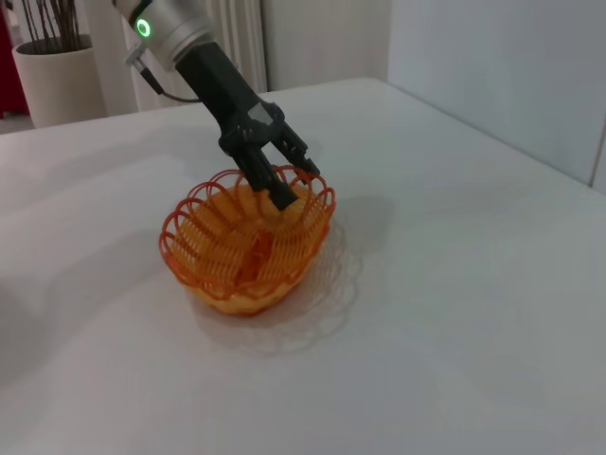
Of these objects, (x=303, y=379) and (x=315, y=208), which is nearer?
(x=303, y=379)

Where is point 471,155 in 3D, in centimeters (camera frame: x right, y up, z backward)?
(17.9, 8.0, -63.4)

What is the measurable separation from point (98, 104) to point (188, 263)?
173.0 centimetres

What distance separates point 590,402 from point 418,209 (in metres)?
0.241

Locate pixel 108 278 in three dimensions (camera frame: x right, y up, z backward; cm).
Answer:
(-15.7, -3.9, -45.2)

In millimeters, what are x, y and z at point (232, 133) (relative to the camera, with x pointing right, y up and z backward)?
(-57, 71, -428)

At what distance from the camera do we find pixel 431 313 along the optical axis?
40.1cm

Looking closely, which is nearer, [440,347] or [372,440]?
[372,440]

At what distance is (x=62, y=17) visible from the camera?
1979 mm

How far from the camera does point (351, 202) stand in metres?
0.549

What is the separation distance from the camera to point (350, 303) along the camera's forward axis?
414 mm

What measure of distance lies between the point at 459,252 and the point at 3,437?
0.341m

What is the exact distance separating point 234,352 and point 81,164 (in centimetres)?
37.8

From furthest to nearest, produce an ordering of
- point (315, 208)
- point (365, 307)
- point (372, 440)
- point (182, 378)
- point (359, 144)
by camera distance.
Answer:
point (359, 144) → point (315, 208) → point (365, 307) → point (182, 378) → point (372, 440)

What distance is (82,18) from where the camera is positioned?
2051 millimetres

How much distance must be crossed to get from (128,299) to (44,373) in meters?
0.081

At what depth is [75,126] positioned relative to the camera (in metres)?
0.760

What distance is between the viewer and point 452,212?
1.720ft

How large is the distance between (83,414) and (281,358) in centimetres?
12.0

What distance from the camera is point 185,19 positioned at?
0.420 meters

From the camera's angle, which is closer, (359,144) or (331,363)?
(331,363)

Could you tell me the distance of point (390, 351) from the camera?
1.213 ft

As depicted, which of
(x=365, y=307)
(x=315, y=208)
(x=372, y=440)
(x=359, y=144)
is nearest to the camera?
(x=372, y=440)
